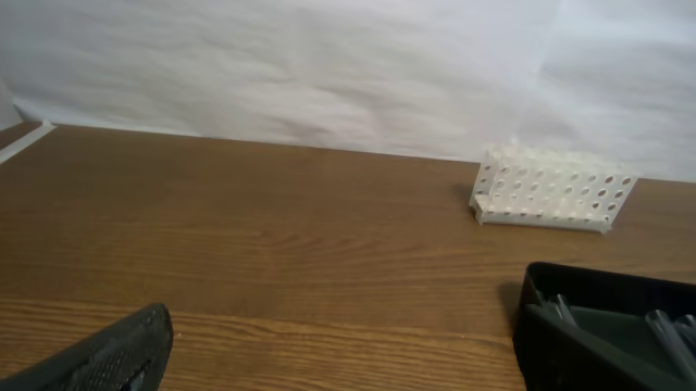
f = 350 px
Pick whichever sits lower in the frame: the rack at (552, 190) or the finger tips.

The finger tips.

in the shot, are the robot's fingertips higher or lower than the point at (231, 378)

Higher.

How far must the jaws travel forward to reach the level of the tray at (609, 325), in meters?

About 0.185 meters.

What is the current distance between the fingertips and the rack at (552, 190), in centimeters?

About 44.9 centimeters.

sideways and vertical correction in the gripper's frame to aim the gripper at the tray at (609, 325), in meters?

Right by 0.242 meters; down by 0.181 meters.

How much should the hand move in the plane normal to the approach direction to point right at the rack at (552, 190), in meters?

Right by 0.251 meters; down by 0.121 meters.

